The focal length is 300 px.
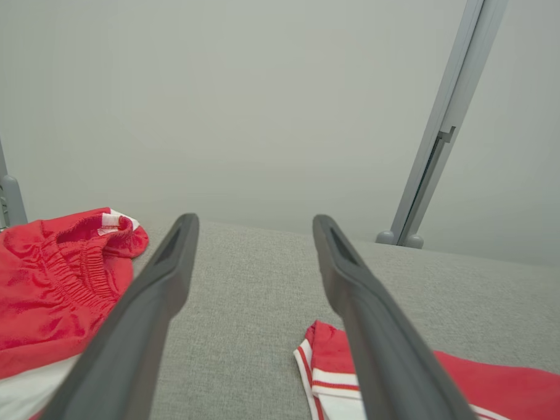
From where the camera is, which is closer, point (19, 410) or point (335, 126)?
point (19, 410)

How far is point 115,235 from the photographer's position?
0.299 m

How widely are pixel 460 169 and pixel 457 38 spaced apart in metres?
0.264

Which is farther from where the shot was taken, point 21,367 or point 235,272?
point 235,272

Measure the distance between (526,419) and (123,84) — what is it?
0.767m

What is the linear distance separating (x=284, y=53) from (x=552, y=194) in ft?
2.190

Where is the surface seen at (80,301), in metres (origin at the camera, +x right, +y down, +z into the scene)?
(-0.155, 0.072, 0.225)

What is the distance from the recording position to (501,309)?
1.083ft

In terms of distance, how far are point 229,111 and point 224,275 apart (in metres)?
0.421

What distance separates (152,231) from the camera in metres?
0.393

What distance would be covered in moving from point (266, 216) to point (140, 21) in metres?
0.488

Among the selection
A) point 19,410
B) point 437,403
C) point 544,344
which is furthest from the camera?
point 544,344

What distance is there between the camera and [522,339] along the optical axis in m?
0.291

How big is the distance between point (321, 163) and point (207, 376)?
1.734ft

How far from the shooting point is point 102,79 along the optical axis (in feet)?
2.003

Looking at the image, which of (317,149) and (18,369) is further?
(317,149)

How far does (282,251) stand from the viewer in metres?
0.384

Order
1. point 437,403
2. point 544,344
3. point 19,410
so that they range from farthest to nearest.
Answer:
point 544,344
point 19,410
point 437,403

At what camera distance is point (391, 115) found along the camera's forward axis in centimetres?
62.4

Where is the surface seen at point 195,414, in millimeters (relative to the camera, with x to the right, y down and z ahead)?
(-55, 133, 193)

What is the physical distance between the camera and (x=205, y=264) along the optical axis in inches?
13.17

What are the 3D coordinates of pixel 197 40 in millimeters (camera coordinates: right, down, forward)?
(-162, -333, 573)

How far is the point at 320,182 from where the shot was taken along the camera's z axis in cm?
69.4
